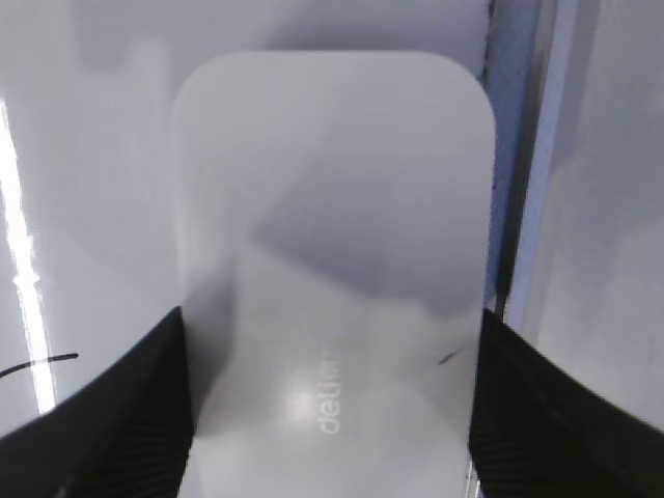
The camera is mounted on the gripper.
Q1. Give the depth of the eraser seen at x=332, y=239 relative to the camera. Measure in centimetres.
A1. Somewhere near 9.5 centimetres.

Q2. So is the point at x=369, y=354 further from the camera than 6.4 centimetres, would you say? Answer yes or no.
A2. Yes.

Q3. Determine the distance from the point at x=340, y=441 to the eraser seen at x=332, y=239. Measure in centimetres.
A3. Best guess: 4.3 centimetres.

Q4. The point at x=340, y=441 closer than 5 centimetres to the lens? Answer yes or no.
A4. No.

